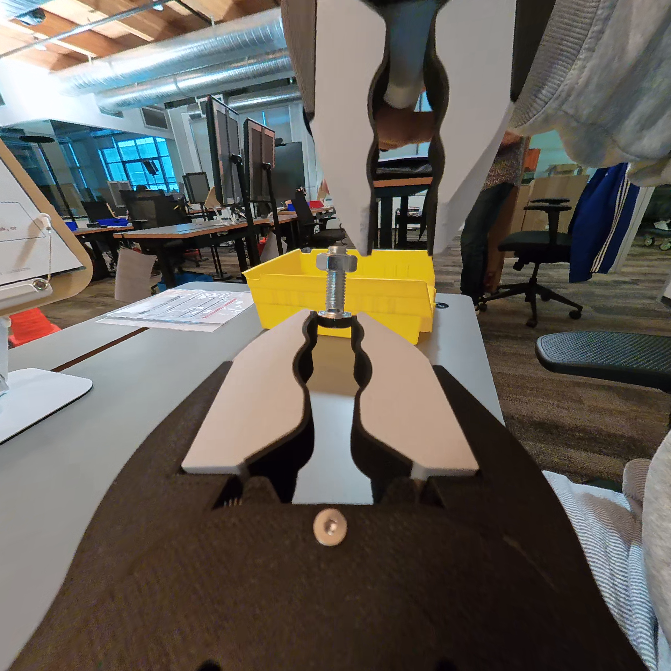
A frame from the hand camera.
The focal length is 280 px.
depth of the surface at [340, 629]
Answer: 1.5 inches
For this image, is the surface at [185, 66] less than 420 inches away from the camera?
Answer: yes
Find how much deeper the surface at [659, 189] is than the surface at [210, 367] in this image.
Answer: 131.6 inches
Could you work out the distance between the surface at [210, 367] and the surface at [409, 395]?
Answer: 14.7 inches
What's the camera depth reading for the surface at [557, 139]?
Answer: 170.0 inches
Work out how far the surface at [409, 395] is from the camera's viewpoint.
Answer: 3.2 inches
